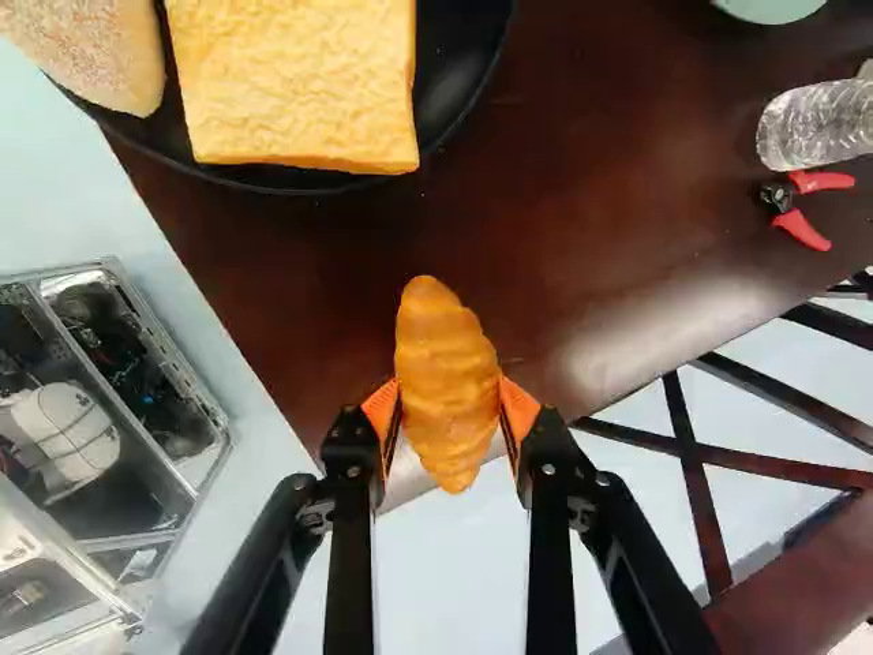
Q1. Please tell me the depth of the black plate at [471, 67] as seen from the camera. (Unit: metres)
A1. Approximately 0.184 m.

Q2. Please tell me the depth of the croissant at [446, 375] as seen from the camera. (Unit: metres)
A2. Approximately 0.171 m.

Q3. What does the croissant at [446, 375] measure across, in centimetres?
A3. Best guess: 5.4 cm.

